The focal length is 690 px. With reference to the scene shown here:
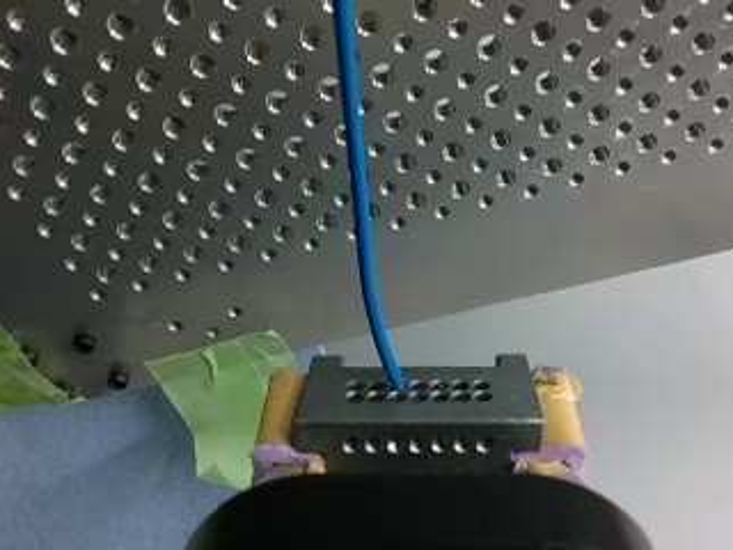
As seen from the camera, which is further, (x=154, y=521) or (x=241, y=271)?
(x=154, y=521)

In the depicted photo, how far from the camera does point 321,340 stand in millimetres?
353

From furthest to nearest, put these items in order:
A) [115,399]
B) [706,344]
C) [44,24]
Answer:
[706,344], [115,399], [44,24]

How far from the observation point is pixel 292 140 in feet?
0.90

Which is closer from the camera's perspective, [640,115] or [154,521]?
[640,115]

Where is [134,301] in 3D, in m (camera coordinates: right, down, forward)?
(-0.106, 0.012, 0.326)

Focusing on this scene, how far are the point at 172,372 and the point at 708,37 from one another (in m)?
0.29

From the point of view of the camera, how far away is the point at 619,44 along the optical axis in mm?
254

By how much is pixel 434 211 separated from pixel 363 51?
7.9 centimetres

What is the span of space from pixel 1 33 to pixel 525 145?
0.19m

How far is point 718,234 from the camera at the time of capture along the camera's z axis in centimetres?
32.2

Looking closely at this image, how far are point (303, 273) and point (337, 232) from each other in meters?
0.03

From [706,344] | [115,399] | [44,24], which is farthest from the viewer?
[706,344]

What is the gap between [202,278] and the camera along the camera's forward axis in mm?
318

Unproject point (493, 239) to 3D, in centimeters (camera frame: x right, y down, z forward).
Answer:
(5.9, -1.6, 31.4)

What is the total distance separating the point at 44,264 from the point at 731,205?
12.08 inches

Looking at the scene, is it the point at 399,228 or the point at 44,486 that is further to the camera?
the point at 44,486

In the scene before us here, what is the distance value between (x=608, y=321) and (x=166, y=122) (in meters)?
0.33

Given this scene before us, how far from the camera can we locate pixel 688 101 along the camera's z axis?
0.27 metres

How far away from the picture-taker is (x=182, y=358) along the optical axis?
355 mm

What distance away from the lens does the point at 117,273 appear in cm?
31.3

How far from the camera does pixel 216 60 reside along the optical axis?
0.25m

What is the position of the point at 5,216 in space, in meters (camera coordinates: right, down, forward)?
(-0.143, -0.023, 0.287)
